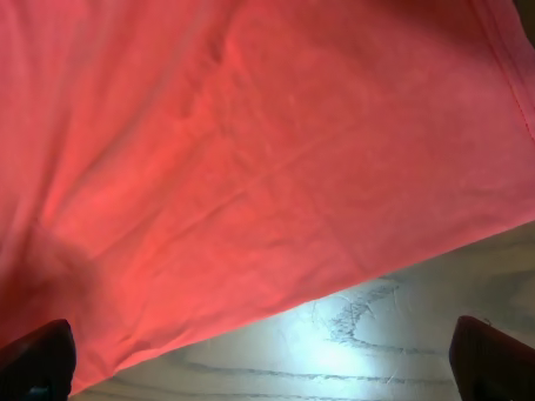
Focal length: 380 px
[request] Compute the depth of the coral cloth at pixel (x=175, y=162) in camera coordinates.
a. 106 mm b. 65 mm c. 171 mm d. 276 mm
[reply] d
[request] Identify whether the coral cloth at pixel (x=175, y=162) is left or right of the gripper in the image.
a. right b. left
[reply] b
